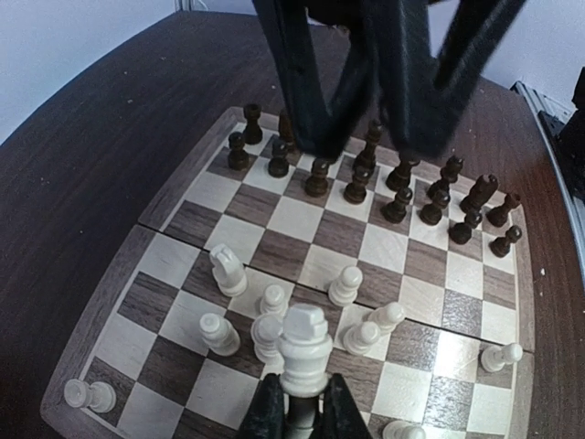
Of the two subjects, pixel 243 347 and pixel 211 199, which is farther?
pixel 211 199

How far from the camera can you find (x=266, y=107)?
1.013 ft

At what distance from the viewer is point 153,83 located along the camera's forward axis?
32.9cm

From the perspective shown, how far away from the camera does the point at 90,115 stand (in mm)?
289

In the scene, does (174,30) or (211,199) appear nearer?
(211,199)

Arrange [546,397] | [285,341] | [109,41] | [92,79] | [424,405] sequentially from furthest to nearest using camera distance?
[109,41] > [92,79] > [546,397] > [424,405] > [285,341]

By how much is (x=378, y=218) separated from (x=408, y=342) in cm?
8.7

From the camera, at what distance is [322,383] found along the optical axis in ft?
0.275

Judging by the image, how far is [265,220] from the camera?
7.81 inches

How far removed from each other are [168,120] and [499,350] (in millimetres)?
345

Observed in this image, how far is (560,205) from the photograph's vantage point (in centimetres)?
28.0

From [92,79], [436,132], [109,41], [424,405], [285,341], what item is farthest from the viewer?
[109,41]

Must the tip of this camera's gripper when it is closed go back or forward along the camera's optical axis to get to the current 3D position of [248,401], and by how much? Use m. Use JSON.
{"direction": "forward", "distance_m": 0.045}

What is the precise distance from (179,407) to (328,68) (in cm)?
40.2

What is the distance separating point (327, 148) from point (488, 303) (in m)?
0.164

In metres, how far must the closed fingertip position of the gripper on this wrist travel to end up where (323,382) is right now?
0.013

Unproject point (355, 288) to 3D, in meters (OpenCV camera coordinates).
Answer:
(0.028, 0.031, 0.155)

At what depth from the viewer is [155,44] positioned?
1.309 ft

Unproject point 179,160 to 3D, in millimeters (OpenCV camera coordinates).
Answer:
(-109, -61, 257)

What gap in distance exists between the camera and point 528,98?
0.432 meters

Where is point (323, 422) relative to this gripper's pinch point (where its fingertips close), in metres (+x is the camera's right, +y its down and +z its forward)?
(0.006, 0.007, -0.011)

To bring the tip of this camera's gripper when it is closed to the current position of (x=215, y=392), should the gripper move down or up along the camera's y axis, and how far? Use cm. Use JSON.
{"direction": "down", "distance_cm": 3.1}

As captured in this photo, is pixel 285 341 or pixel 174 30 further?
pixel 174 30

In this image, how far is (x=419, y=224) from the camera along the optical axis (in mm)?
209

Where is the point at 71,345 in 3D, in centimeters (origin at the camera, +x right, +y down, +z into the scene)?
(-13.6, 6.9, 13.9)

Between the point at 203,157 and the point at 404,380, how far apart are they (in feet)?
0.675

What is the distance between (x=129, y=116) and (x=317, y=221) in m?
0.250
